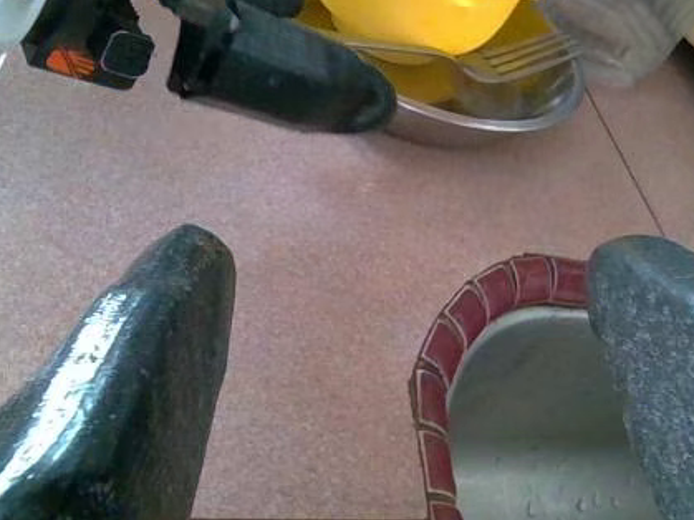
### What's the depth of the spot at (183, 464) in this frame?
approx. 76 mm

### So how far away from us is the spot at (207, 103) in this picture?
approx. 158 mm

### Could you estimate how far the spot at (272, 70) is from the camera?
approx. 155 mm

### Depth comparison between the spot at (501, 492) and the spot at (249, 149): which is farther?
the spot at (501, 492)

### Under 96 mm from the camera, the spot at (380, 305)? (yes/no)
no

